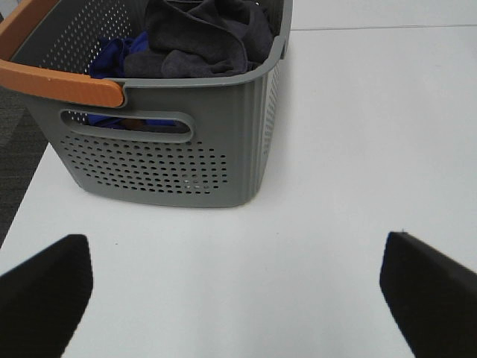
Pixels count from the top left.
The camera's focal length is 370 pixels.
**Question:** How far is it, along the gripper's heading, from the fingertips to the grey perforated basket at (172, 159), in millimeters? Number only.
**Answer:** 240

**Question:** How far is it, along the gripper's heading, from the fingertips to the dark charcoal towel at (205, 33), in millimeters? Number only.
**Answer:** 374

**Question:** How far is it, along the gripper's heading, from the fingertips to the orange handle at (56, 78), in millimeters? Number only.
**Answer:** 197

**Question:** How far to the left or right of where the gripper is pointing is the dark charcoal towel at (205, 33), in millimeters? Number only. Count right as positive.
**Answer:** -33

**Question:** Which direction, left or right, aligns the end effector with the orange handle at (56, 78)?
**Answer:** left

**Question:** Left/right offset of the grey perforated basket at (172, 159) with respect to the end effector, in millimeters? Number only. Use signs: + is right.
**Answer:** -60

